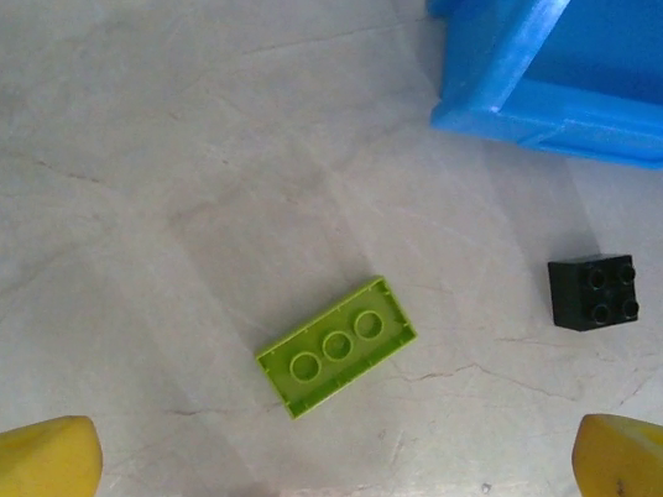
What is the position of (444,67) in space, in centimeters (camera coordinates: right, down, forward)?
(5.2, -8.4, 22.5)

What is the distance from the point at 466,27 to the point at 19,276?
0.205m

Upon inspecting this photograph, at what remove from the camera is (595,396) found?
0.798ft

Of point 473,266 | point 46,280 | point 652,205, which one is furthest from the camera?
point 652,205

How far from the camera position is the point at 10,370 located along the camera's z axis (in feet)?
0.615

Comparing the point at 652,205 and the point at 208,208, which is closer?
the point at 208,208

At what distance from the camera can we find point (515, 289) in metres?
0.234

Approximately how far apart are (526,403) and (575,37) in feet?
0.593

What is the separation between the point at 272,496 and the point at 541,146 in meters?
0.190

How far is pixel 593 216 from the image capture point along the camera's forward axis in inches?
9.55

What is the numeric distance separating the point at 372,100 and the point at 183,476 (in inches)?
7.17

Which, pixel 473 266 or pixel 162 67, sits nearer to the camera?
pixel 162 67

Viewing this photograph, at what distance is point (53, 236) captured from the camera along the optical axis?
0.191 m

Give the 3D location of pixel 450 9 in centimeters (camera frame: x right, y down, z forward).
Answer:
(5.3, -10.7, 21.7)

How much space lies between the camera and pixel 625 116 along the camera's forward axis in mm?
181

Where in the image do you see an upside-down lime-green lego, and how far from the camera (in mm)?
(337, 345), 205 mm

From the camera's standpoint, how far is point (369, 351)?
20.8cm

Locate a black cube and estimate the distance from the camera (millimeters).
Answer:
[593, 292], 221 millimeters

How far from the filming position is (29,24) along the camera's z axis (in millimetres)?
190
